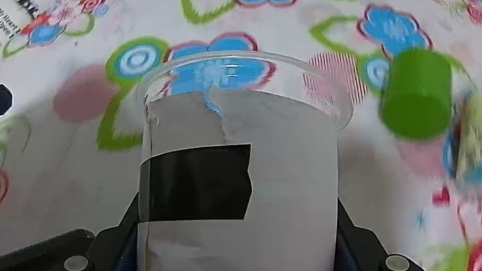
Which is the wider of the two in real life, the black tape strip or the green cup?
the green cup

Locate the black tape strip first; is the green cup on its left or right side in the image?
right

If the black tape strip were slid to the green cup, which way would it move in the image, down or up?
up

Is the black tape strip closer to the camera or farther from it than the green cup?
closer

